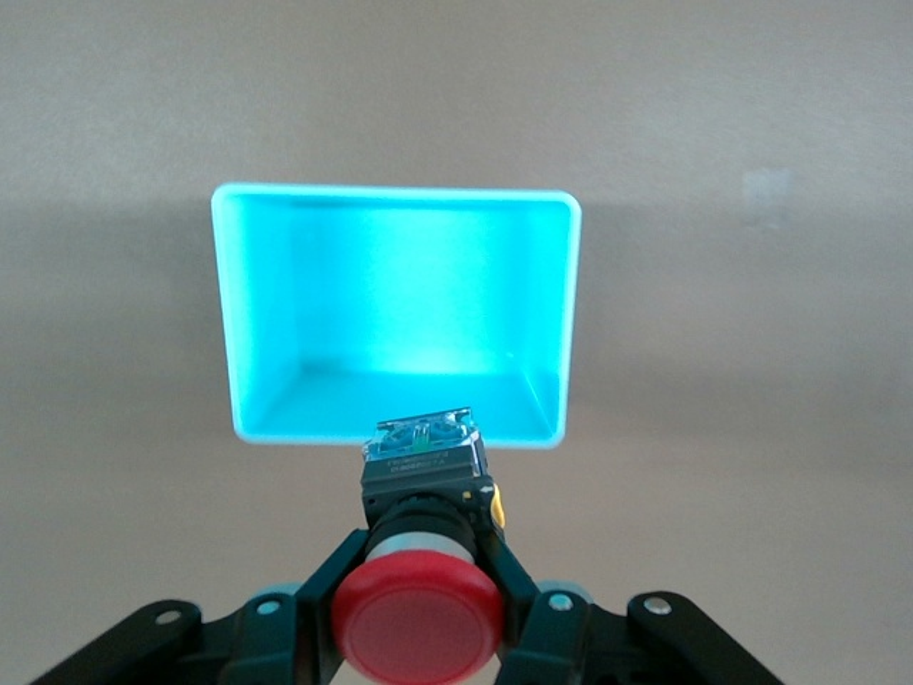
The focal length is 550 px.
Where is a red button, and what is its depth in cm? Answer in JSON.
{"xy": [417, 614], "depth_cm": 11.7}
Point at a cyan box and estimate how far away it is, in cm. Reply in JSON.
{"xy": [378, 303], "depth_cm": 29.9}
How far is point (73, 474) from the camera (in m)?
0.327
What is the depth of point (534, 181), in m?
0.281
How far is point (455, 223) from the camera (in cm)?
28.7
